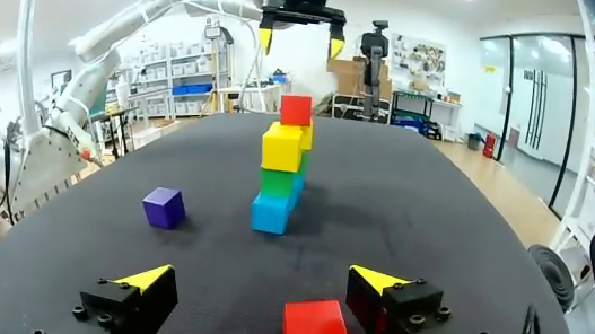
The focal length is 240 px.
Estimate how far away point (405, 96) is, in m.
3.441
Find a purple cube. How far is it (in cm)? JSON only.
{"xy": [164, 205], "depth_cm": 20.9}
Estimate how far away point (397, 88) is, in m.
3.666
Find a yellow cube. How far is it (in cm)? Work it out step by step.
Position in the image: (281, 140)
Edge pixels: (261, 144), (301, 148)
Size in the image = √((301 - 261)² + (148 - 144)²) = 40 px
Real size ≈ 3.3 cm
Distance = focal length × real size / size in the image = 240 × 3.3 / 40 = 19.8 cm
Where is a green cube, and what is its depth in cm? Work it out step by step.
Position in the image: (277, 183)
Edge pixels: (261, 181), (294, 186)
Size in the image = √((294 - 261)² + (186 - 181)²) = 33 px
Real size ≈ 3.0 cm
Distance = focal length × real size / size in the image = 240 × 3.0 / 33 = 21.8 cm
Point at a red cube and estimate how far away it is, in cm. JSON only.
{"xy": [314, 328], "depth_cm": 10.3}
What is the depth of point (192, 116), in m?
4.640
